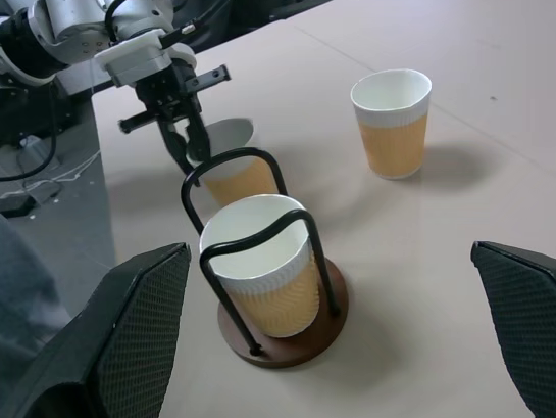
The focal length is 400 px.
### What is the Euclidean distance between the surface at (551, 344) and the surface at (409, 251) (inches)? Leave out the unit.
10.8

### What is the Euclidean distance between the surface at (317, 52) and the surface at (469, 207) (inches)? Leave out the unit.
15.7

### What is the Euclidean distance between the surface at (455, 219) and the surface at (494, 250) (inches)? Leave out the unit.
10.9

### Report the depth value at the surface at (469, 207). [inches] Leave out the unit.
14.0

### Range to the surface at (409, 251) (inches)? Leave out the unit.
13.3

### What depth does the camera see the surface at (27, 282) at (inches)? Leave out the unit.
35.6

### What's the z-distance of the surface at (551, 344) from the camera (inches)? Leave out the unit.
2.8

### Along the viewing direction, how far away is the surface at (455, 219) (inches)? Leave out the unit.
13.8

